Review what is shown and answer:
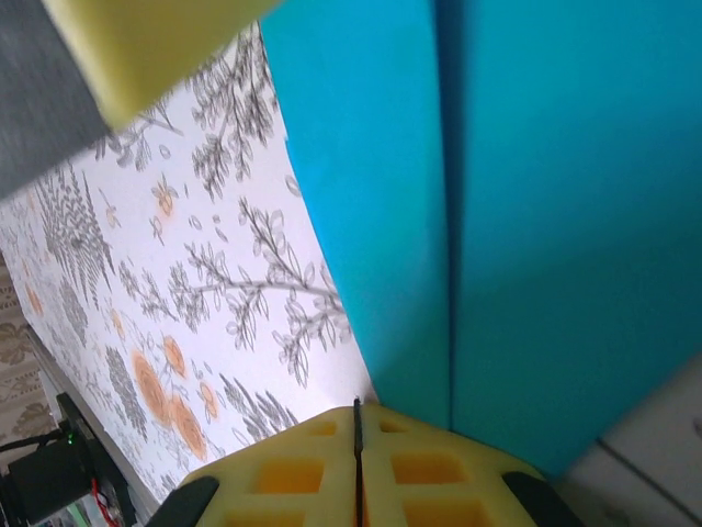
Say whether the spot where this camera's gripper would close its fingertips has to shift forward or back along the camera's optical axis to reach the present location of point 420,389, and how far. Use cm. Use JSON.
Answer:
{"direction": "back", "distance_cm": 1.8}

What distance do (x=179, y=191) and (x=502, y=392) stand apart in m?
0.107

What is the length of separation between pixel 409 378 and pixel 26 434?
840 mm

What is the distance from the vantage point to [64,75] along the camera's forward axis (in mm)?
50

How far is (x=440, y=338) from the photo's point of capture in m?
0.068

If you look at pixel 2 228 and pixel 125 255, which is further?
pixel 2 228

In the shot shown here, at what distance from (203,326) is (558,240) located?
122mm

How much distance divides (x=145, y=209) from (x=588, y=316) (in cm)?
14.6

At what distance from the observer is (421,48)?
0.181 ft

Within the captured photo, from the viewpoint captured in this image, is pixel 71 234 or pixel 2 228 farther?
pixel 2 228

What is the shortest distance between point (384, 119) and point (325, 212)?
2.2 centimetres

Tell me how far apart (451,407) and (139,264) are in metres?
0.146

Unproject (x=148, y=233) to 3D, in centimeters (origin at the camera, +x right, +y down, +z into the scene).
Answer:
(-7.5, -1.1, 15.6)

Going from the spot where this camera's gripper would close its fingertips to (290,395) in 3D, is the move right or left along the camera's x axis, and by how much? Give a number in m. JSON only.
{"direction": "left", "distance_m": 0.018}

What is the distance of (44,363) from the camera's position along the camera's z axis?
57.9 centimetres

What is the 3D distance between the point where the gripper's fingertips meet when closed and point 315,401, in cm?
1.7

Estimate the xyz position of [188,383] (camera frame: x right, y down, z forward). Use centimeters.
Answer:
(-6.7, 4.9, 17.2)

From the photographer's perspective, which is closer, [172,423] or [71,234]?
[172,423]

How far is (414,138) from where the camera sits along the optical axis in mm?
60

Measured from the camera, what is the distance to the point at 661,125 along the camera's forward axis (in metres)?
0.041

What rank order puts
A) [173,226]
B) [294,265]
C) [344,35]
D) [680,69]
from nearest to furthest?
[680,69]
[344,35]
[294,265]
[173,226]

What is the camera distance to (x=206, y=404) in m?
0.163

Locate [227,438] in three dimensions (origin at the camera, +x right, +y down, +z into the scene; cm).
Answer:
(-4.7, 6.5, 15.8)

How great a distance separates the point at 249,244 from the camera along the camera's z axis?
4.23 inches

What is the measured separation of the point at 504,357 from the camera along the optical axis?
0.199 feet

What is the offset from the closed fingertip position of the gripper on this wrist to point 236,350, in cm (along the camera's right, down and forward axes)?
(-3.7, -0.9, 3.8)

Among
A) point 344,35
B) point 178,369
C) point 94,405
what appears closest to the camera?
point 344,35
